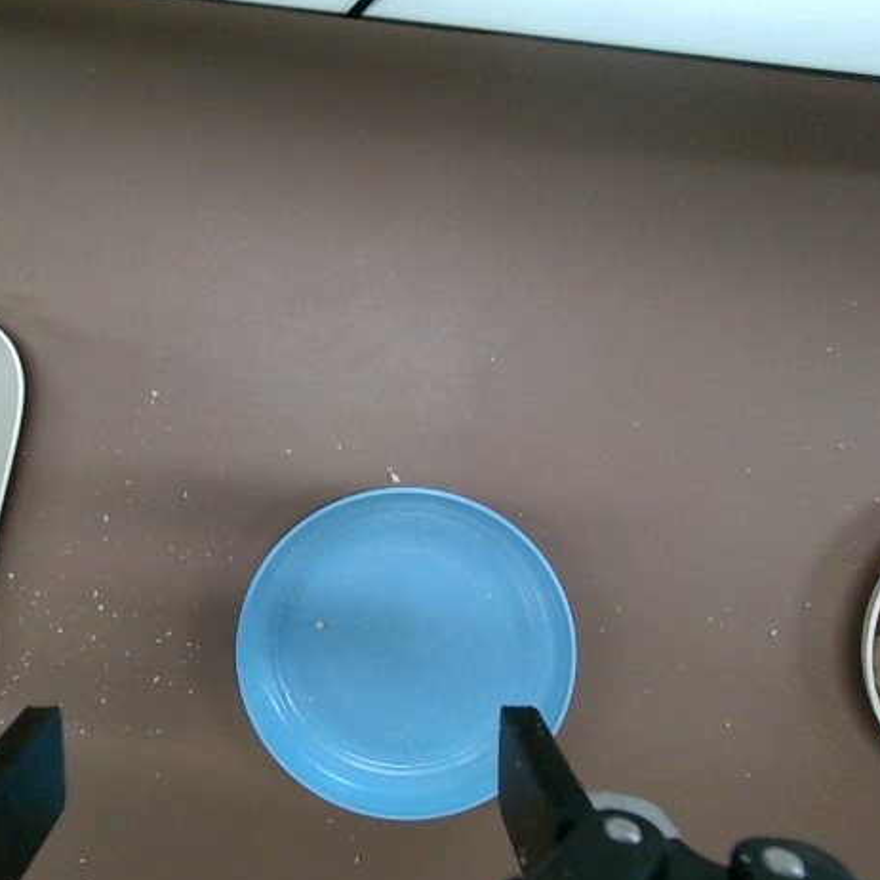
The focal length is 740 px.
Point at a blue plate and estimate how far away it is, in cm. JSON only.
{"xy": [402, 616], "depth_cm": 44.7}
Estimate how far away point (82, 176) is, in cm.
44.6
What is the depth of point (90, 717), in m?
0.46
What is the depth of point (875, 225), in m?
0.44
